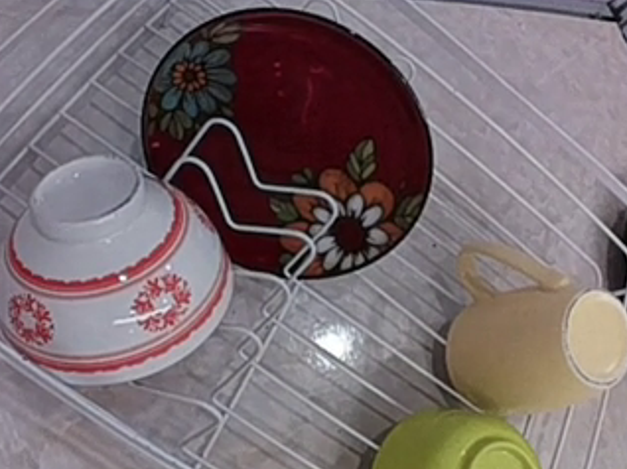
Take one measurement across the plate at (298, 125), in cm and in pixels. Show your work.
Real size ≈ 15.5 cm
Edge pixels: (191, 30), (392, 250)
Size in pixels = √((392 - 191)² + (250 - 30)²) = 298 px
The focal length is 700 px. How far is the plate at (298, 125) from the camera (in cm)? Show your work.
Depth = focal length · real size / size in pixels = 700 · 15.5 / 298 = 36.4 cm
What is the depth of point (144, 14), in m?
0.451
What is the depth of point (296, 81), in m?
0.339
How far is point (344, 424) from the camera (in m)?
0.411
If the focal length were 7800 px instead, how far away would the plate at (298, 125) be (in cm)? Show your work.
Depth = focal length · real size / size in pixels = 7800 · 15.5 / 298 = 405.7 cm
